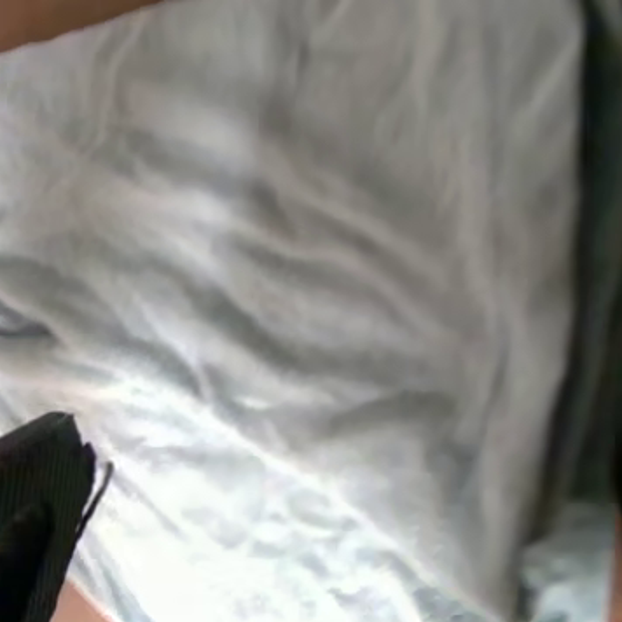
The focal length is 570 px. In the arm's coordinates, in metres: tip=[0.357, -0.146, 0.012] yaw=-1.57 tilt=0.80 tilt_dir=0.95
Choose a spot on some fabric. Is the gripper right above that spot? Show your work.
Fabric: at (198, 221)
Spot straight below the gripper: (420, 494)
Error right in the picture ≈ -0.079 m
Error up in the picture ≈ 0.061 m
Picture right, in the arm's axes = (cos(yaw), sin(yaw)) = (cos(-1.57), sin(-1.57)) = (0.001, -1.000)
Picture up, in the arm's axes = (-sin(yaw), cos(yaw)) = (1.000, 0.001)
Move = error right × picture right + error up × picture up = -0.079 × (0.001, -1.000) + 0.061 × (1.000, 0.001) = (0.061, 0.079) m
Target = tip + move = (0.357, -0.146) + (0.061, 0.079) = (0.418, -0.067) m
Length of the move = √(0.061² + 0.079²) = 0.100 m
Lined up (within 0.02 m)? 0.100 ≥ 0.02, so no
